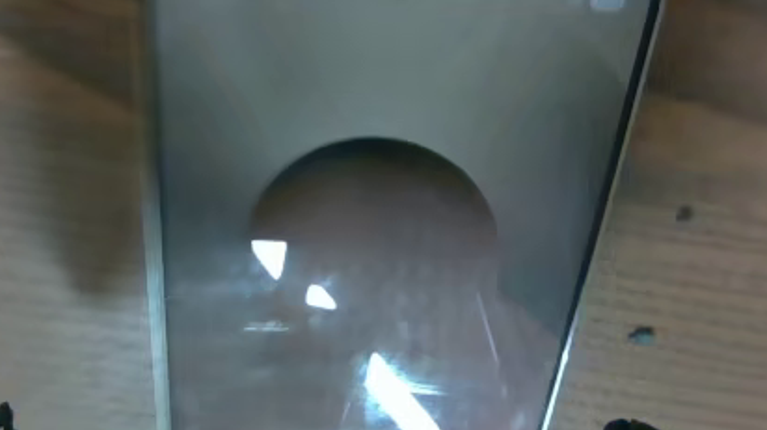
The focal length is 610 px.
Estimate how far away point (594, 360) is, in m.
0.125
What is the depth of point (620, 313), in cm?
12.1
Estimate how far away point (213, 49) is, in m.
0.100
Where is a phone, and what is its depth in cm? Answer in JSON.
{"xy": [395, 90], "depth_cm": 10.3}
